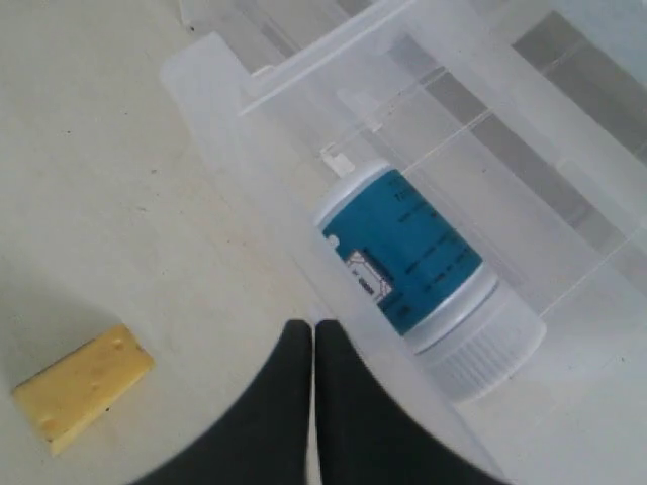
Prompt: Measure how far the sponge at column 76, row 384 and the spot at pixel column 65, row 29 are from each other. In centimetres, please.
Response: ~26.4 centimetres

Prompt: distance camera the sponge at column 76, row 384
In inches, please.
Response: ~10.6 inches

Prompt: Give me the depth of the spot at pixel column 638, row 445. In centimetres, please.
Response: ~32.1 centimetres

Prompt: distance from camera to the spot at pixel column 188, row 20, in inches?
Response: ~15.1 inches

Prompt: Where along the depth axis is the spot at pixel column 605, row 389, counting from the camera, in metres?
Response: ~0.331 metres

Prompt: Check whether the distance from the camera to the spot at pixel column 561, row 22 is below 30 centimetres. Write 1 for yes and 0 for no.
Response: 0

